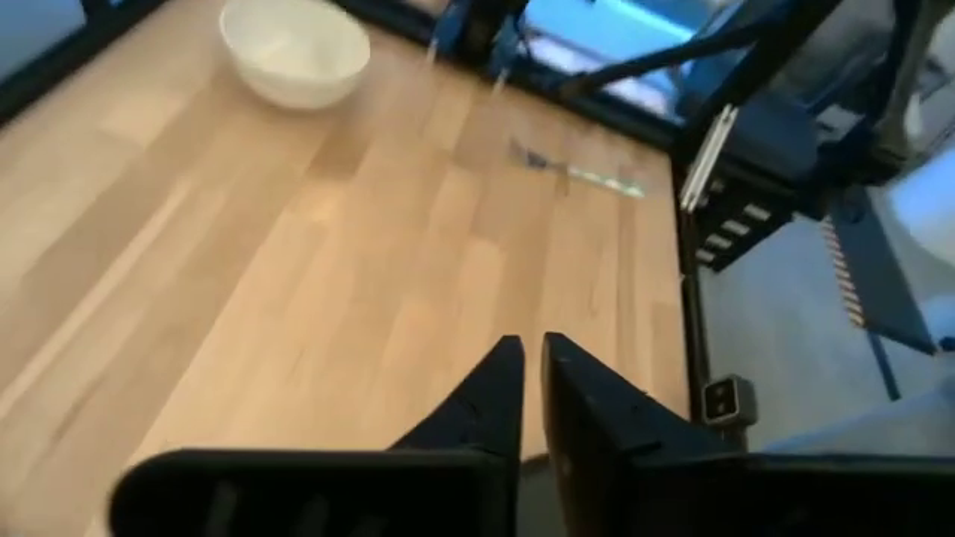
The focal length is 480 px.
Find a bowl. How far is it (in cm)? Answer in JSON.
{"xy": [294, 49], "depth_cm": 57.5}
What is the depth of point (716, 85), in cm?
71.8
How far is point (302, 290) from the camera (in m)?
0.444
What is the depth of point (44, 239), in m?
0.390
